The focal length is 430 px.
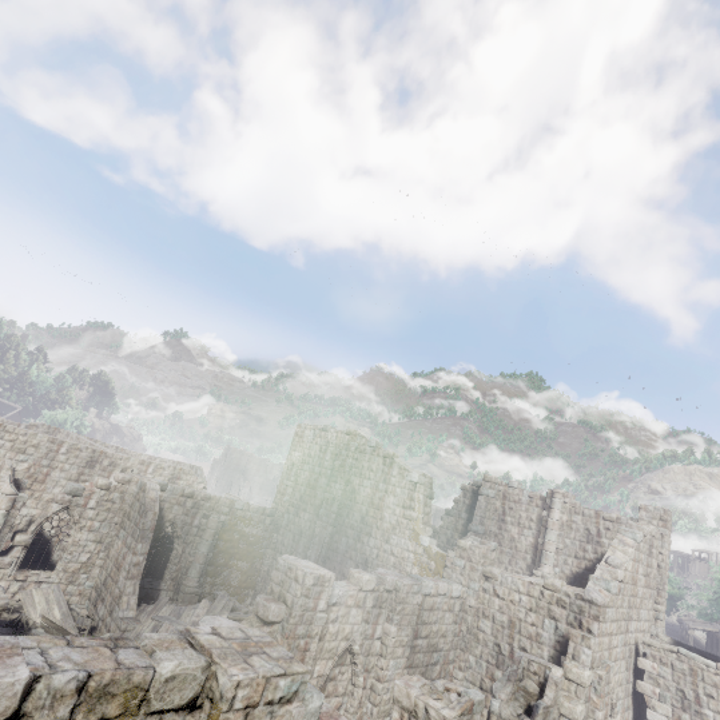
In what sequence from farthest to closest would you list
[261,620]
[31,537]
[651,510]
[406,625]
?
[651,510], [31,537], [406,625], [261,620]

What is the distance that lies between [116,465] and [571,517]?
2710cm

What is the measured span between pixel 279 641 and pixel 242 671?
7.49 m

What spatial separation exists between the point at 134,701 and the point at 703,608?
66413mm

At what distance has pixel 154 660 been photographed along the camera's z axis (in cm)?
486

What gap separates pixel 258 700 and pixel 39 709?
7.52 feet

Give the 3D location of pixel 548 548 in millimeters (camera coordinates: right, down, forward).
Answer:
(11129, 11247, 25532)

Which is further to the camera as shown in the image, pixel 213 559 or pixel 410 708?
pixel 213 559

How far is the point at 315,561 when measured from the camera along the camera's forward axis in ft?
80.7

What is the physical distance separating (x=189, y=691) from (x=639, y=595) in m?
22.0

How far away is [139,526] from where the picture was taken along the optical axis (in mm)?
20167

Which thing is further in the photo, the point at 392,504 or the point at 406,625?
the point at 392,504

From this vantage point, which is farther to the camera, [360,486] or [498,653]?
[360,486]

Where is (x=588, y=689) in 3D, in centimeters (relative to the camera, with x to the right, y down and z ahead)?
(761, 1105, 1452)

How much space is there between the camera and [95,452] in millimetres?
24594

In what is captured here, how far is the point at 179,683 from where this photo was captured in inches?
192

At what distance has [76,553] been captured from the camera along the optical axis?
20.7m

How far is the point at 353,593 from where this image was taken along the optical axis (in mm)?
13830

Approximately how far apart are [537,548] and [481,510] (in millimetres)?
3829

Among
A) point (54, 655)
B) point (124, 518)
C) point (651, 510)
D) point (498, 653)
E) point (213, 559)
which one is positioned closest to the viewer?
point (54, 655)

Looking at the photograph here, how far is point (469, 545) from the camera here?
19.4m

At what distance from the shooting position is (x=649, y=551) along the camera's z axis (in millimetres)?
21163

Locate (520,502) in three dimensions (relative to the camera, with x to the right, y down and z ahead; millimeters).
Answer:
(10505, 9501, 28236)
